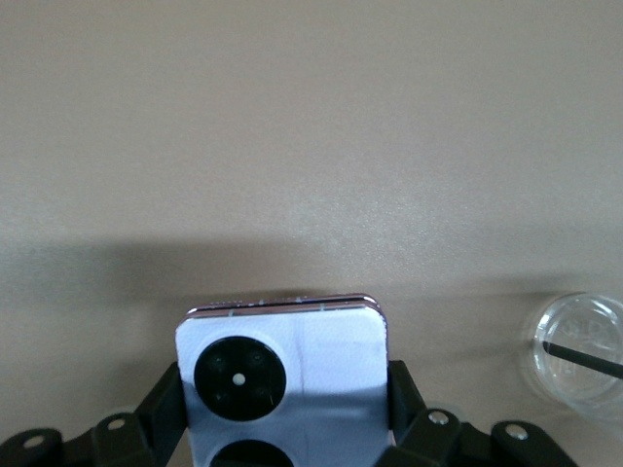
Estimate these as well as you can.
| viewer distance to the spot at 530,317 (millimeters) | 201 |
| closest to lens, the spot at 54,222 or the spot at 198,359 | spot at 198,359 |
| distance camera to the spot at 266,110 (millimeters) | 191 |
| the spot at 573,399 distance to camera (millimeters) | 199 |
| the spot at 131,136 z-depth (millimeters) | 184 |
